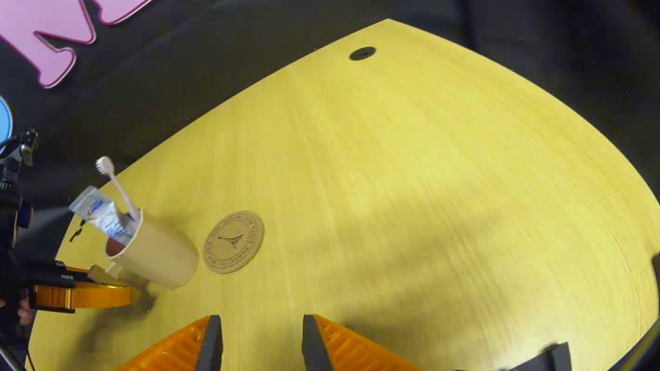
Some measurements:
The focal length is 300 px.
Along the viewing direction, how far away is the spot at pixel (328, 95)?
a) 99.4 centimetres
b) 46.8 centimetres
b) 46.8 centimetres
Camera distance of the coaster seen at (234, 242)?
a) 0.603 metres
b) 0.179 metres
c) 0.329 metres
c) 0.329 metres
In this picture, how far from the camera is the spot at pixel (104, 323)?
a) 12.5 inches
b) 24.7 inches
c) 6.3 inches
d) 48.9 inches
a) 12.5 inches
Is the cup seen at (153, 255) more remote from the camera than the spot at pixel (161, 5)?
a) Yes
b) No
b) No
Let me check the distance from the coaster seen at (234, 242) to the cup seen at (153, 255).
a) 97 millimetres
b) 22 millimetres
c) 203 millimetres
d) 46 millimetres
a) 97 millimetres
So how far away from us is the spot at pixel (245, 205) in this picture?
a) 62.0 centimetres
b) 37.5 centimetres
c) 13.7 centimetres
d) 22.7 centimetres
b) 37.5 centimetres
